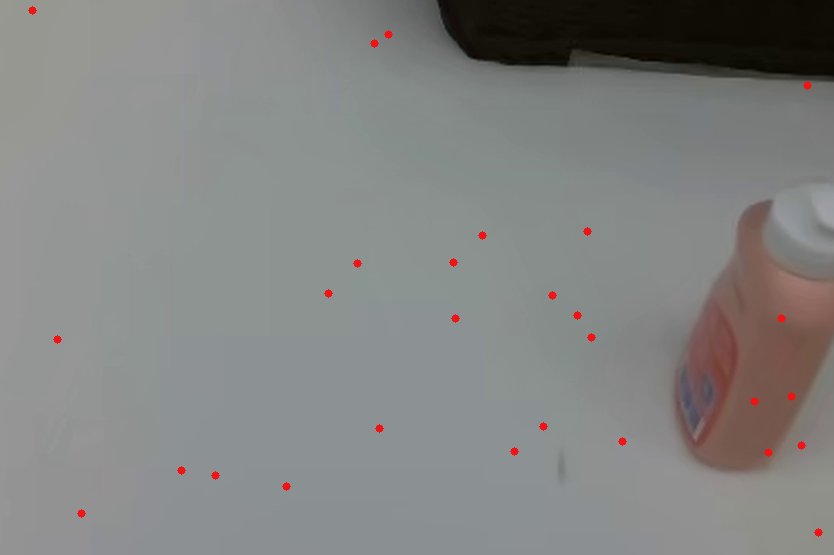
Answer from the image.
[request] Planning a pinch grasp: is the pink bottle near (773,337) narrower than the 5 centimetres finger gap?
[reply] yes
